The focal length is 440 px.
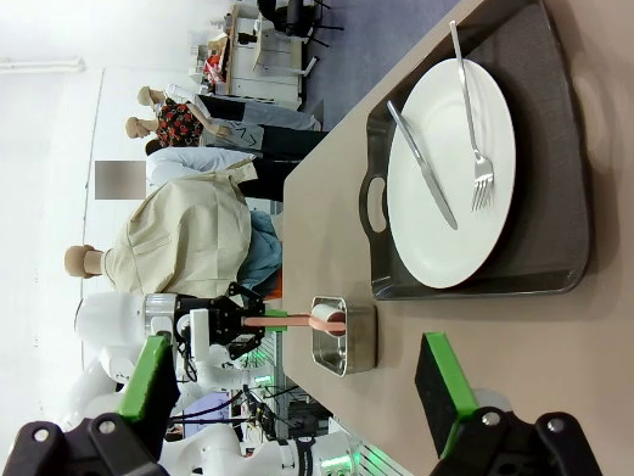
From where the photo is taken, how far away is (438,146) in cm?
50.7

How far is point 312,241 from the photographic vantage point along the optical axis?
1.047 m

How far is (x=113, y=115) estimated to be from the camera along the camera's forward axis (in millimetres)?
4480

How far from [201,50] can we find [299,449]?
4620 millimetres

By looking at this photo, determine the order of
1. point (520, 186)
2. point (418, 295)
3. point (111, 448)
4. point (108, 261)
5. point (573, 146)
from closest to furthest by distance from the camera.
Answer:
1. point (111, 448)
2. point (573, 146)
3. point (520, 186)
4. point (418, 295)
5. point (108, 261)

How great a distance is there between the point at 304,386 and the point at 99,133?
4390 millimetres

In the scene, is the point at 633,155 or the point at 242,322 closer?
the point at 633,155

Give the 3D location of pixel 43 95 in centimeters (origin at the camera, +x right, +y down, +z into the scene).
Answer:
(-315.3, -163.2, 421.4)

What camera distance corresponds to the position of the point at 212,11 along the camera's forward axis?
4115 millimetres

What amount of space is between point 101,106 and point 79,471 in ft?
17.067

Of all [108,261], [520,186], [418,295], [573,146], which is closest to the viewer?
[573,146]

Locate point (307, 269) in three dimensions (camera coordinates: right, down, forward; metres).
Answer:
(-0.024, 0.078, 1.083)

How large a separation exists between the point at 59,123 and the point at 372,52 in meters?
3.626

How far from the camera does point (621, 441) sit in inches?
9.97

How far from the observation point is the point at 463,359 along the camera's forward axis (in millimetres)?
467

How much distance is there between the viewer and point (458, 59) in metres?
0.427

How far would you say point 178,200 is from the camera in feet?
5.685

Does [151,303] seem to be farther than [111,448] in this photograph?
Yes

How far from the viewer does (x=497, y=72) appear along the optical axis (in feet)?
1.348

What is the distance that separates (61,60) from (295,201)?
4.710 m

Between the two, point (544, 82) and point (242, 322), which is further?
point (242, 322)

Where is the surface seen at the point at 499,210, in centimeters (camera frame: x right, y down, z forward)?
(17.2, -2.6, 39.2)

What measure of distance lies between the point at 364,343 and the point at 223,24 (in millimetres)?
4478
